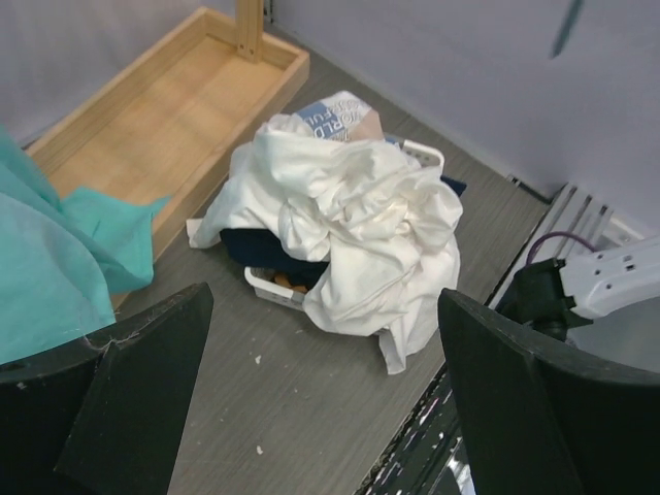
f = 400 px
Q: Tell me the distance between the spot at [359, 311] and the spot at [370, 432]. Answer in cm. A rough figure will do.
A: 17 centimeters.
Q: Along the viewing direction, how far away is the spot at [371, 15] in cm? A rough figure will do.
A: 75 centimeters.
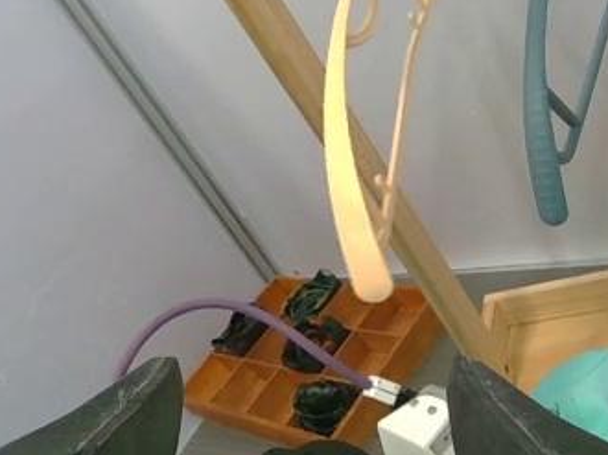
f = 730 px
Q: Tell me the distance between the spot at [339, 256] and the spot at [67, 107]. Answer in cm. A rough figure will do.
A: 47 centimeters.
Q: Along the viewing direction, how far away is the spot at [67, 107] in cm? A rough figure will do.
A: 104 centimeters.
